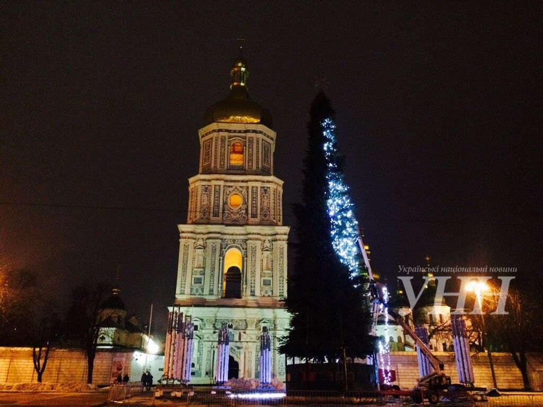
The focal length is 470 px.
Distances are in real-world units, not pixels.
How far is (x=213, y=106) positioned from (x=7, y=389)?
90.4 ft

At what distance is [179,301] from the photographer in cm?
3428

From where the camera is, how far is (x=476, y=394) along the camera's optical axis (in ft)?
60.1

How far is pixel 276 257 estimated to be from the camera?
36312 millimetres

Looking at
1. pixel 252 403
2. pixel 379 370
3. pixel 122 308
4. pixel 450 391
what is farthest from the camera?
pixel 122 308

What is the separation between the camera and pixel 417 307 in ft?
179

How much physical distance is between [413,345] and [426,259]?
35.6 feet

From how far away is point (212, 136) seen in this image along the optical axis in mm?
40500

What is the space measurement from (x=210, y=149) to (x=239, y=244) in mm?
9207

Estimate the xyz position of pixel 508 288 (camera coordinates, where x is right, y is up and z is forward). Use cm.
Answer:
(1562, -560, 3061)

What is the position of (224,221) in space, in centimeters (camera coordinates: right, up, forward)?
(-381, -147, 3734)

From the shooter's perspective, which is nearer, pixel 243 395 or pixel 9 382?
pixel 243 395

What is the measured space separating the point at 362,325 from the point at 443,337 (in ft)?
102

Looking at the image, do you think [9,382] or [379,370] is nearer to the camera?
[379,370]

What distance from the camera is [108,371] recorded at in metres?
33.0

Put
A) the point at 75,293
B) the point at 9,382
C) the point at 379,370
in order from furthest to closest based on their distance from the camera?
the point at 75,293
the point at 9,382
the point at 379,370

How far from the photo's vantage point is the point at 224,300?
34438 millimetres

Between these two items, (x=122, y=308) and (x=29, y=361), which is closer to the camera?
(x=29, y=361)

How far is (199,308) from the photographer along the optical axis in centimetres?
3369

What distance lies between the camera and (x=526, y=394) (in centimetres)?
2062

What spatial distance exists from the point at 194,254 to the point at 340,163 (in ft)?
64.0

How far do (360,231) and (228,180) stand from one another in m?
16.3

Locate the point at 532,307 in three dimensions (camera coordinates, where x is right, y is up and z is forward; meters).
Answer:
(16.73, -6.65, 29.84)
